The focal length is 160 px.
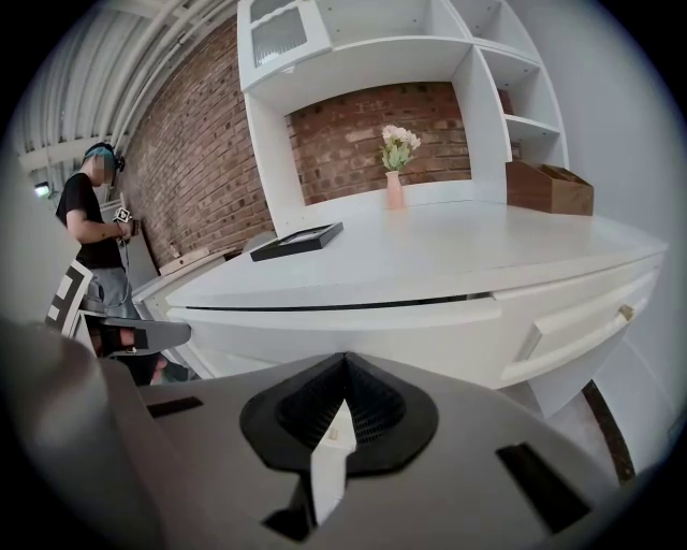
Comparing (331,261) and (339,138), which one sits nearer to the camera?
(331,261)

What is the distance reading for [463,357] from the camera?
89 mm

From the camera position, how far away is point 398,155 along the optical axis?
46.0cm

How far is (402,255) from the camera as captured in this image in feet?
0.428

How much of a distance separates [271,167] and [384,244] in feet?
1.686

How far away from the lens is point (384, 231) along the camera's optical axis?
0.695 ft

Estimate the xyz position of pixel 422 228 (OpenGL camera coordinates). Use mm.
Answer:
(96, 58, -192)

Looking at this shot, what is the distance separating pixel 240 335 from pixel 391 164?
61.6 cm

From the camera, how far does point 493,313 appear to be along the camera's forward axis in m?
0.081

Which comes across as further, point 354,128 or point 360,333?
point 354,128

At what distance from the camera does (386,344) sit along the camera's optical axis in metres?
0.098

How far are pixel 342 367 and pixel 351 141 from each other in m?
0.783

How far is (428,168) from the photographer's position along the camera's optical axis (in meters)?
0.566

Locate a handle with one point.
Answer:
[627,313]

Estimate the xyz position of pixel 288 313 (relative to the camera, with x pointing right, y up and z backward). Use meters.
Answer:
(-0.047, -0.032, -0.124)

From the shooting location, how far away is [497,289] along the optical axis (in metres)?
0.079

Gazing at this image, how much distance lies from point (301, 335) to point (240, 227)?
1001 mm

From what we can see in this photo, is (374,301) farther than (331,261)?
No
